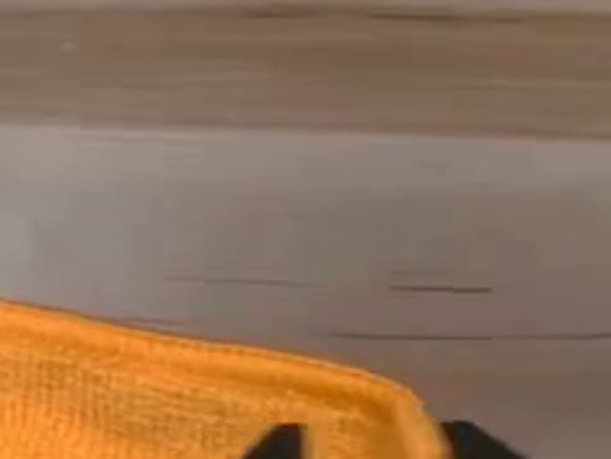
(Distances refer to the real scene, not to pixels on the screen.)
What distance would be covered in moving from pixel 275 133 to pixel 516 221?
3.5 cm

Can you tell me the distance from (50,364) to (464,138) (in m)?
0.069

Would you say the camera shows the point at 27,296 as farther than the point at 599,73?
Yes

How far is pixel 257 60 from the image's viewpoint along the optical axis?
0.120 metres

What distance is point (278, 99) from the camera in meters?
0.120

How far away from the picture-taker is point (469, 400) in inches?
4.63

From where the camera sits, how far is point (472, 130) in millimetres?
114

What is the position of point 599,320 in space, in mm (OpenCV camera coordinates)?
(40, 12, 113)

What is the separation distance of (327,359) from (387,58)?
0.043m

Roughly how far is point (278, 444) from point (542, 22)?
63mm

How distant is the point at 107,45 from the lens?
4.91 inches

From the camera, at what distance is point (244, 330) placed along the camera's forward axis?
0.408ft

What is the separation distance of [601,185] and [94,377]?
0.076 m

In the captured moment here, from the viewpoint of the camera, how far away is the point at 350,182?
119 mm

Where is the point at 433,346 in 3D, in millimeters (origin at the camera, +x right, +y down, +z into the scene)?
(18, 17, 118)

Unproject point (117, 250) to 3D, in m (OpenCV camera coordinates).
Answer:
(-0.029, 0.003, 0.128)

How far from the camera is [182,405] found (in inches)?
4.73

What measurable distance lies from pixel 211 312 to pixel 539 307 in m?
0.047

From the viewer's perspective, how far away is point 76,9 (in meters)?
0.125
